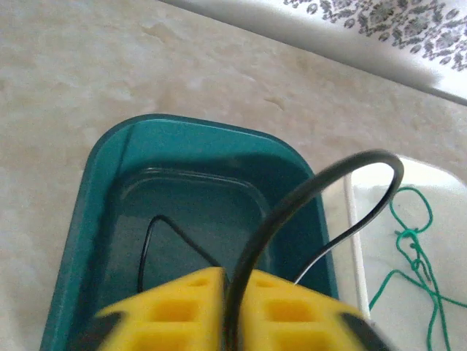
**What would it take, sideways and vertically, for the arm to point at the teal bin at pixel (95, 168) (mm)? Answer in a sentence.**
That's 82 millimeters left and 1 millimeter up.

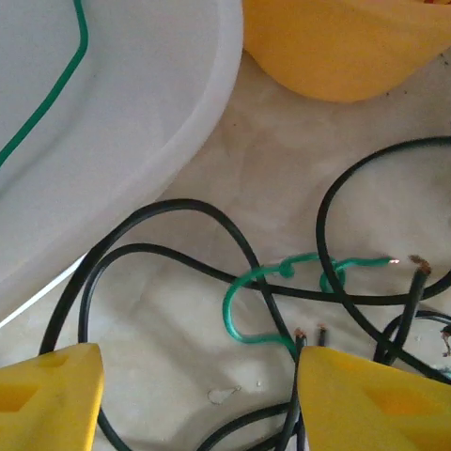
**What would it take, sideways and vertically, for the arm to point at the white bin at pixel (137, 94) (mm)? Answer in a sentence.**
That's 25 millimeters left and 56 millimeters up.

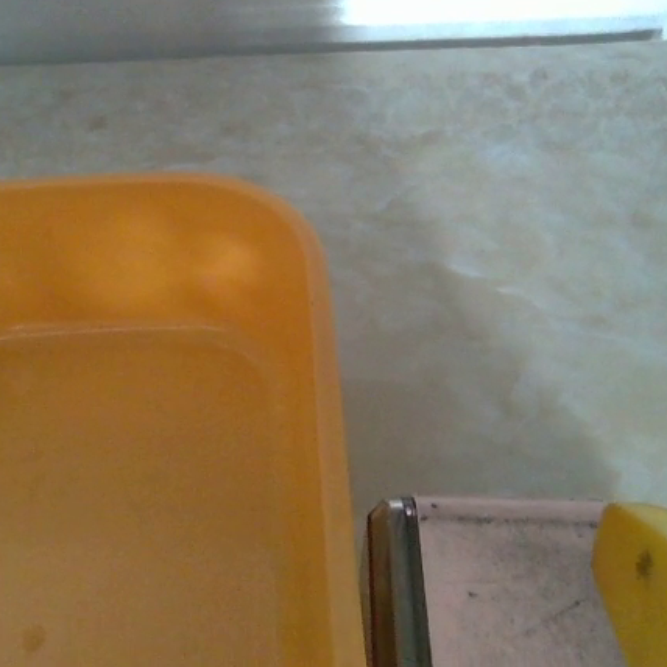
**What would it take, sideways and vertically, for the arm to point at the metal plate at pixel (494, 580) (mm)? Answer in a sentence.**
That's 38 millimeters right and 26 millimeters down.

